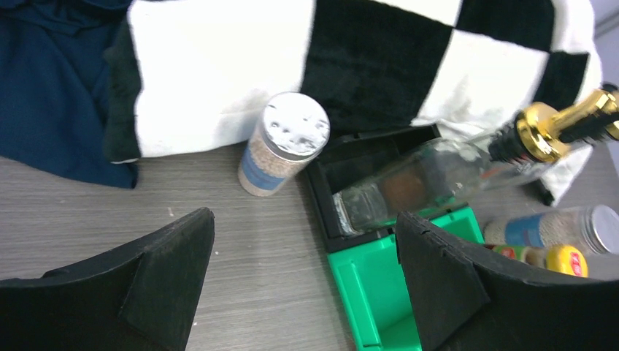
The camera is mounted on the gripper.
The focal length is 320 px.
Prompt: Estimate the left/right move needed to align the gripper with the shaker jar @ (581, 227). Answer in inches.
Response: 12.4 inches right.

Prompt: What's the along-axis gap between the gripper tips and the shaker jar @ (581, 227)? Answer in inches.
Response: About 4.1 inches.

